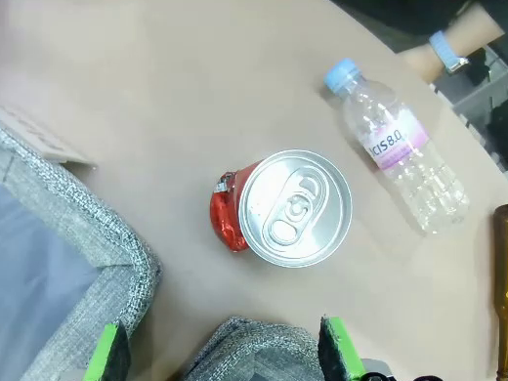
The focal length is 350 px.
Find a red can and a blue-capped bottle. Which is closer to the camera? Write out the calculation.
Red can: at (282, 208), depth ≈ 14.9 cm
Blue-capped bottle: at (395, 156), depth ≈ 25.4 cm
Comparison: 14.9 < 25.4
Closer: red can
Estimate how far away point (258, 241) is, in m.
0.149
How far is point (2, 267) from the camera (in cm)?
22.6
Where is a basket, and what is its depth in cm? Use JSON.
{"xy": [214, 371], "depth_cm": 17.2}
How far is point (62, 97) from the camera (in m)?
0.258
